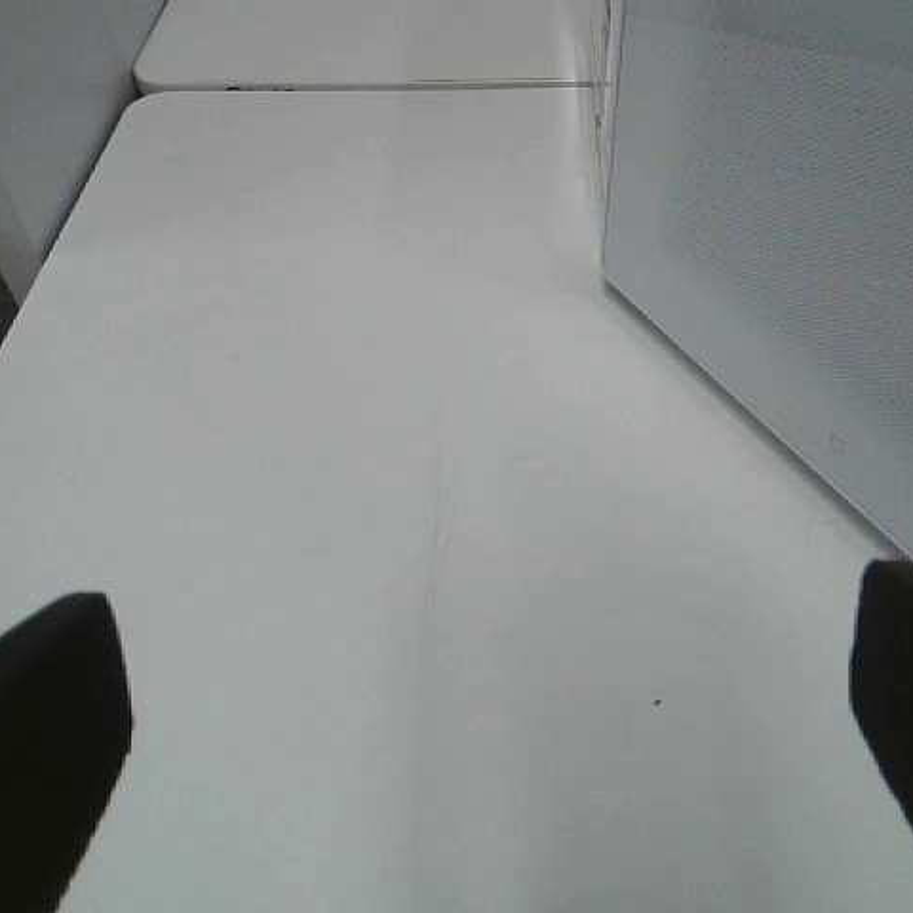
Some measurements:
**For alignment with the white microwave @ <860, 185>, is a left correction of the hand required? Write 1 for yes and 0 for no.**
0

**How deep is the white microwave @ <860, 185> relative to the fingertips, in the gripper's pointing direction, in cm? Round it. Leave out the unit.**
26

